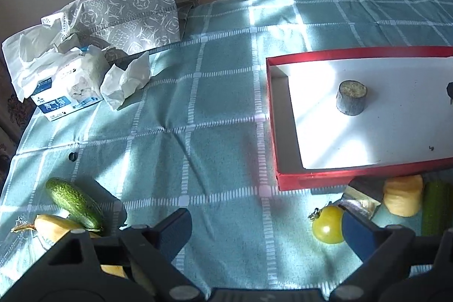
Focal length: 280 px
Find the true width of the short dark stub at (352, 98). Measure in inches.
1.3 inches
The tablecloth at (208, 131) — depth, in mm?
344 millimetres
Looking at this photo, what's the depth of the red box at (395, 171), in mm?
259 millimetres
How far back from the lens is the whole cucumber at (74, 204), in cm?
26.3 centimetres
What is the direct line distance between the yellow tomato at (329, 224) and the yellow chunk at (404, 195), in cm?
8.0 centimetres
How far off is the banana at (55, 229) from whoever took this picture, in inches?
9.5 inches
